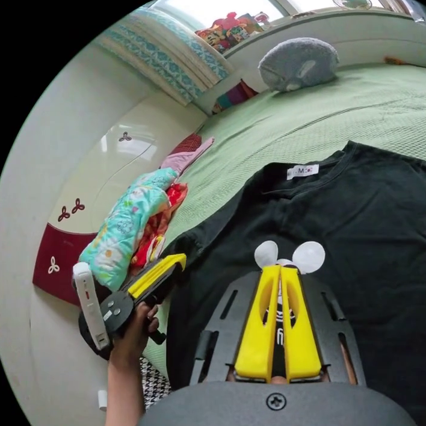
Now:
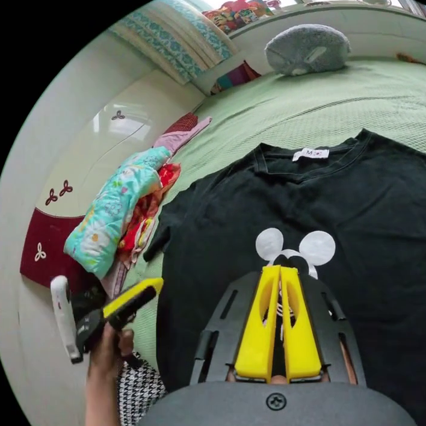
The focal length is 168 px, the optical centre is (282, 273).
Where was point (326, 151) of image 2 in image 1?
[316, 166]
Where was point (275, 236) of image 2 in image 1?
[271, 247]
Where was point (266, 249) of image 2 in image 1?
[264, 260]
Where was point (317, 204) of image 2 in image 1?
[308, 216]
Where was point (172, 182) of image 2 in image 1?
[180, 201]
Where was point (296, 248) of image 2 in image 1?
[290, 258]
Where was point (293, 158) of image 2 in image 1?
[287, 176]
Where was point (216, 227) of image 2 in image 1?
[219, 243]
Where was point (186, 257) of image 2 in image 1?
[193, 271]
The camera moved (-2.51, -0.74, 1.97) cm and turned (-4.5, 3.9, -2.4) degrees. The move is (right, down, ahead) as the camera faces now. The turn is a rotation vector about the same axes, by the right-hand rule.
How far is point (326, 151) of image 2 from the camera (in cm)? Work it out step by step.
In image 1: (316, 166)
Lens distortion: too large to triangulate
Estimated depth ≈ 25.6 cm
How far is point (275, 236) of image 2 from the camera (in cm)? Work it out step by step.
In image 1: (271, 247)
Lens distortion: small
Corrected for the turn = (271, 247) rotated by (4.5, -3.9, 2.4) degrees = (261, 232)
Disparity in x = 261 − 275 = -14 px
Pixels from centre = 261 − 282 = -21 px
Depth = (focal length × move right − pixels from centre × move ahead) ÷ disparity = (168 × (-2.51) − (-21) × 1.97) ÷ (-14) = (-421.68 − (-41.37)) ÷ (-14) = -380.31 ÷ (-14) = 27.2 cm
